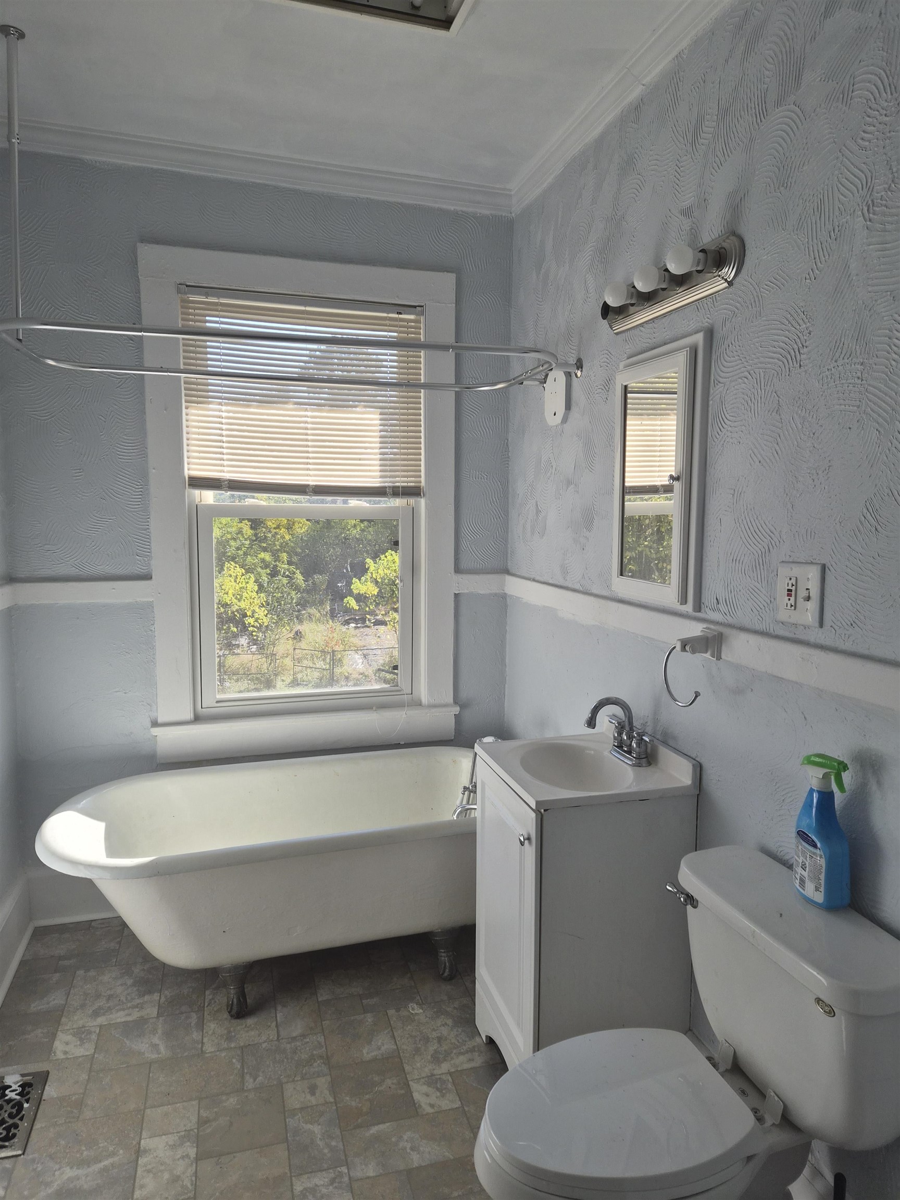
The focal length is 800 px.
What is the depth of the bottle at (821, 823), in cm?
148.6
